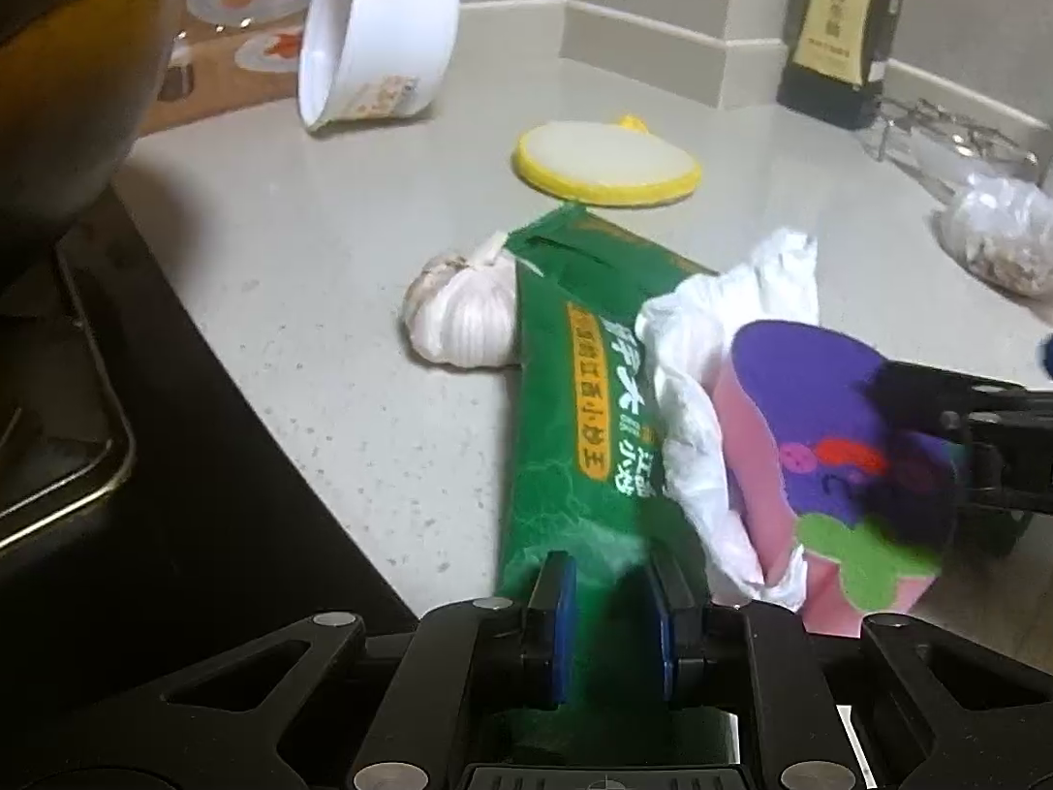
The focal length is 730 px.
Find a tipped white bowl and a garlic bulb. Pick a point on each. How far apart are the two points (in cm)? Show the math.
Tipped white bowl: at (379, 37), depth ≈ 38.1 cm
Garlic bulb: at (461, 318), depth ≈ 23.9 cm
Difference in the image plane ≈ 20.6 cm
Depth difference = 38.1 − 23.9 = 14.2 cm
Total distance = √(difference in the image plane² + depth difference²) = √(20.6² + 14.2²) = 25.0 cm
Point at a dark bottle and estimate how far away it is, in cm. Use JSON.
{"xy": [844, 8], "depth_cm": 52.5}
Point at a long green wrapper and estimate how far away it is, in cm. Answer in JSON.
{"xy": [592, 415], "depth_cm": 20.0}
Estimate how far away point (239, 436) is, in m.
0.21
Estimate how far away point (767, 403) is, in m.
0.20
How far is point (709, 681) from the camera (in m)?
0.10
